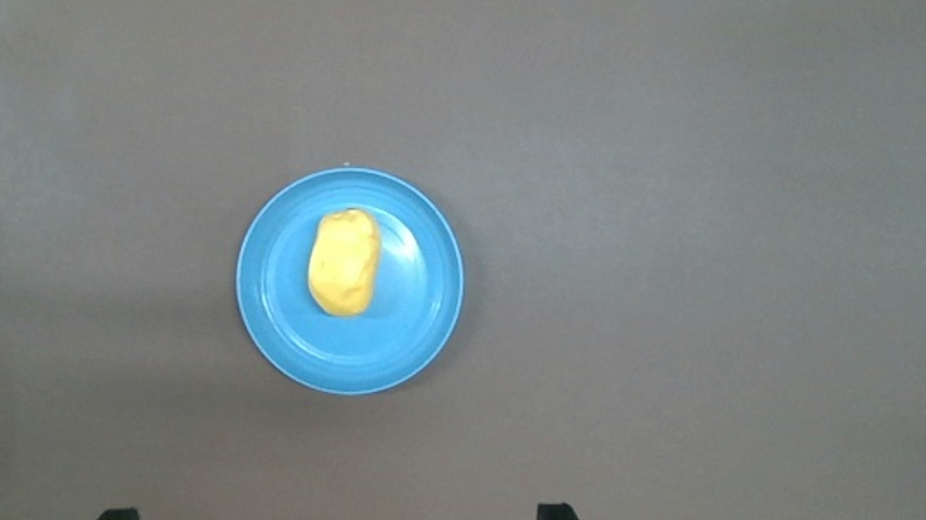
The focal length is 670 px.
If your backpack had only a little room left, which would be harder to squeeze in: the light-blue plate seen at (342, 356) or the lumpy yellow potato?
[1] the lumpy yellow potato
[2] the light-blue plate
2

Which would need the larger protective sleeve, the lumpy yellow potato or the light-blue plate seen at (342, 356)?
[1] the light-blue plate
[2] the lumpy yellow potato
1

